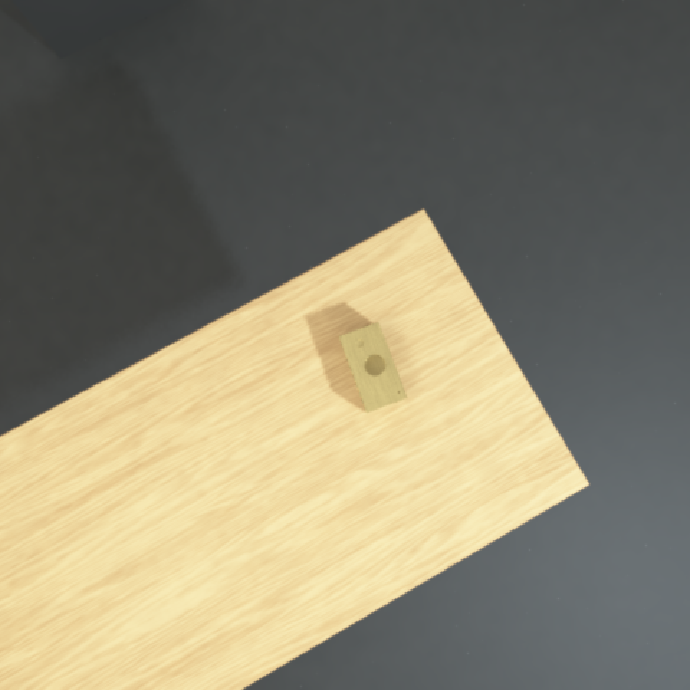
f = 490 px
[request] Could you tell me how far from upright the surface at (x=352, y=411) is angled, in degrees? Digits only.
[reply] 90
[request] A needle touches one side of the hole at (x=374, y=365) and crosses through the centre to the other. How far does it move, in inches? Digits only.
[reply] 1.4
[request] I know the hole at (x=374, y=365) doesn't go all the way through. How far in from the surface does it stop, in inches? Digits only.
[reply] 0.8
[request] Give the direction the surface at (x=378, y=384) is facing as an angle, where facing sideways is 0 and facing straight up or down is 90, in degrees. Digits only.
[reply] 90
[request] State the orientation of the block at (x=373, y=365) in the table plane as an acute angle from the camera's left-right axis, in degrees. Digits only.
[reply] 70
